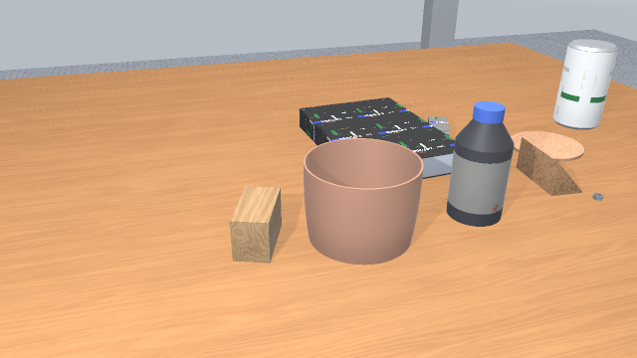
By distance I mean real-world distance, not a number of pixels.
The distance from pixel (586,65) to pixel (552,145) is 13.0 cm.
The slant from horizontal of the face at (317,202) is 88 degrees.
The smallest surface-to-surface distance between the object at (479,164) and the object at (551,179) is 7.8 cm.
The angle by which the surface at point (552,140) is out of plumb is 90 degrees.
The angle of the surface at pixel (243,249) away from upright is 0 degrees.
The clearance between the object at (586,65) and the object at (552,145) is 4.1 cm.
